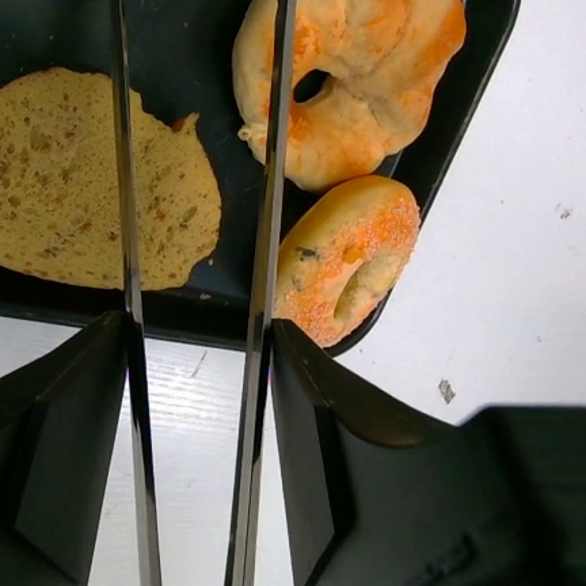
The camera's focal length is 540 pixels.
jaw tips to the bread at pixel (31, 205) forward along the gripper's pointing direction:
58 mm
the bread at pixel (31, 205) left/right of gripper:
Left
